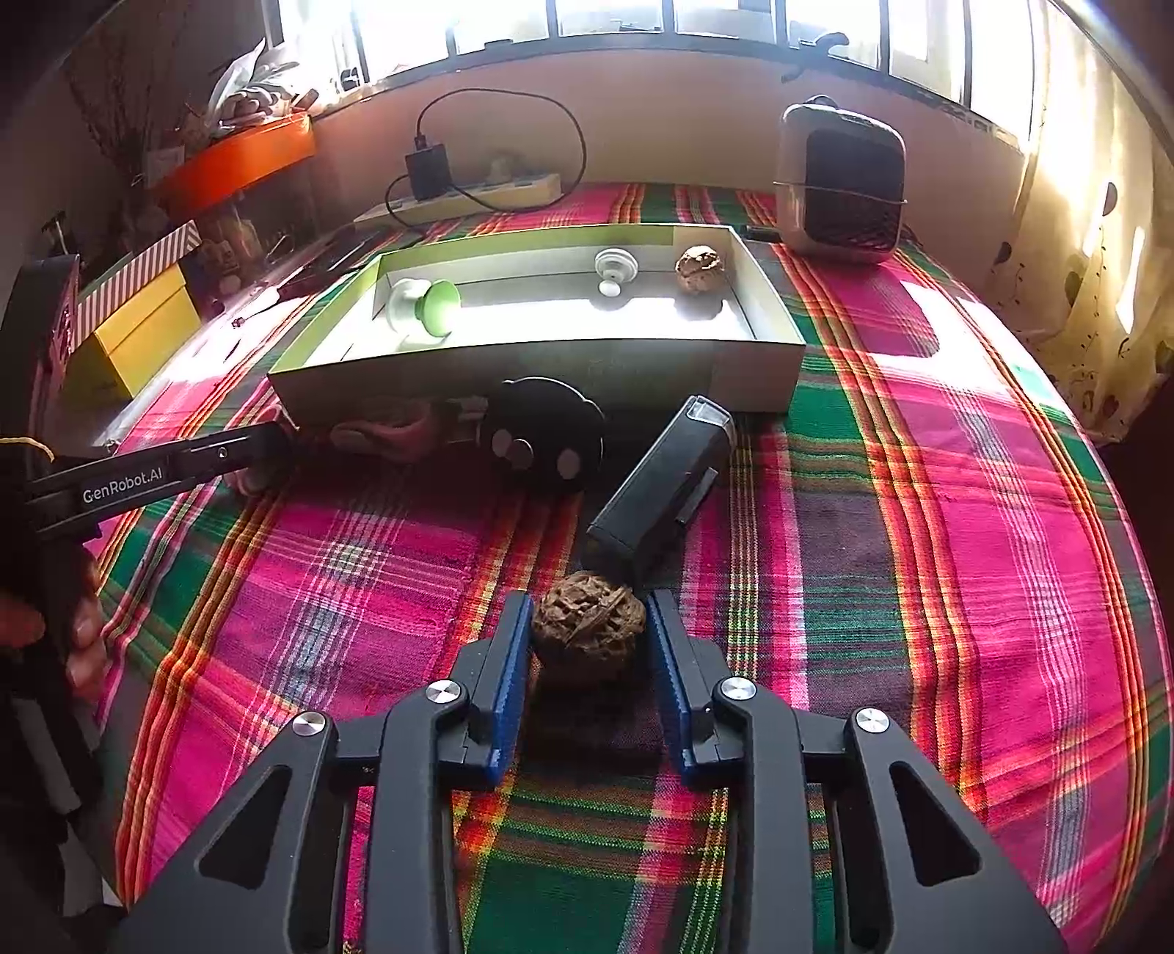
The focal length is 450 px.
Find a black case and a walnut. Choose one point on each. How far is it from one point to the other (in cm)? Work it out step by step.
Black case: pixel (660, 485), depth ~ 12.7 cm
Walnut: pixel (587, 627), depth ~ 10.3 cm
Gap in the image plane ~ 3.9 cm
Depth gap = 12.7 - 10.3 = 2.4 cm
Total distance = sqrt(gap in the image plane**2 + depth gap**2) = sqrt(3.9**2 + 2.4**2) = 4.6 cm
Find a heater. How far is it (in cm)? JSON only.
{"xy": [844, 184], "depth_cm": 23.9}
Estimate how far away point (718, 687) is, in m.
0.078
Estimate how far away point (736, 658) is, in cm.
11.7
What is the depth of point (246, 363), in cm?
26.8
